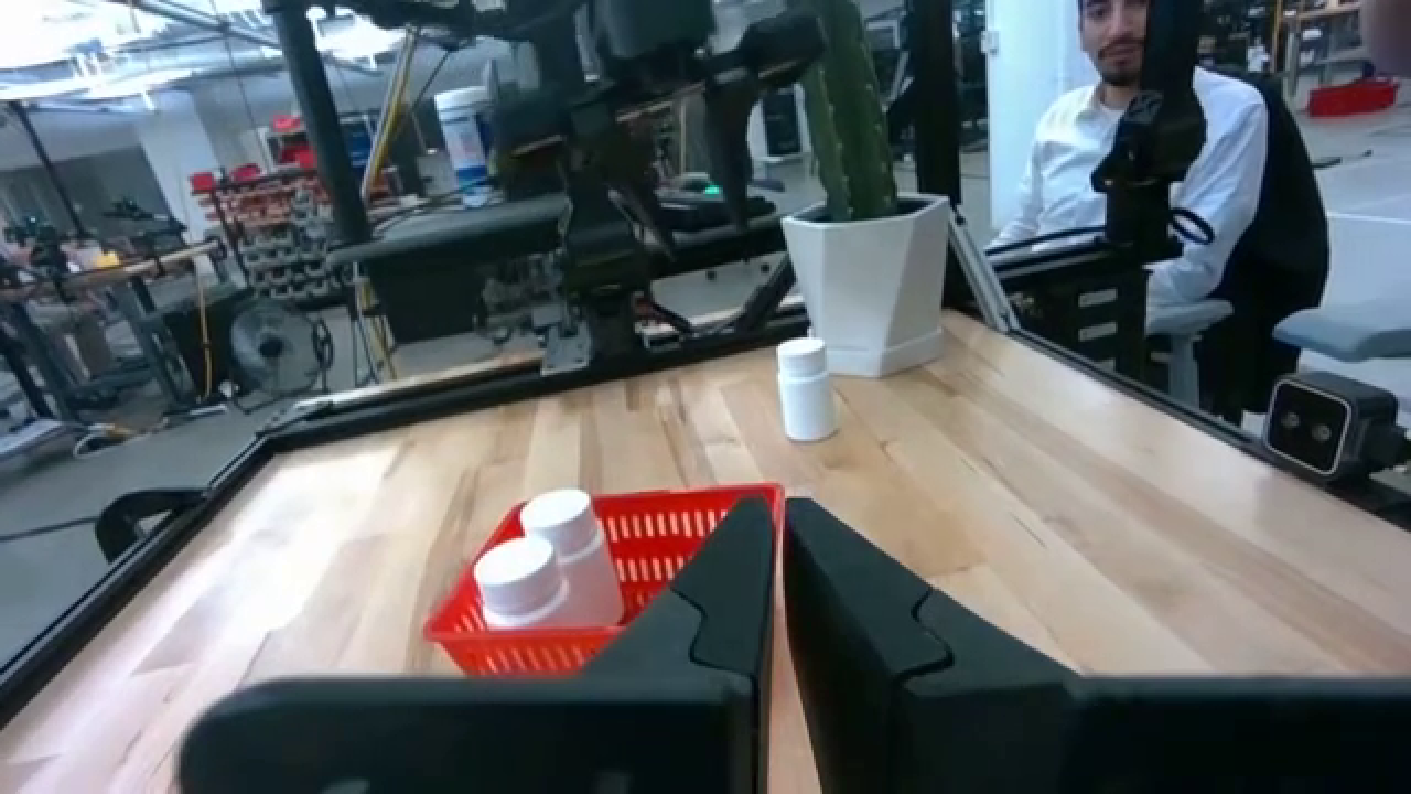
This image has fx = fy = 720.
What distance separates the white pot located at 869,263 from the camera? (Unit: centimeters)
Approximately 58.6 cm

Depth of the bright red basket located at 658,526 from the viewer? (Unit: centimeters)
Approximately 37.4 cm

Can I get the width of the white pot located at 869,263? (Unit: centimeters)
Approximately 11.9 cm

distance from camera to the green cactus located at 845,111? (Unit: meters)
Approximately 0.590 m

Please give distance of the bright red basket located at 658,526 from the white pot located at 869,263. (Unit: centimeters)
Approximately 31.9 cm

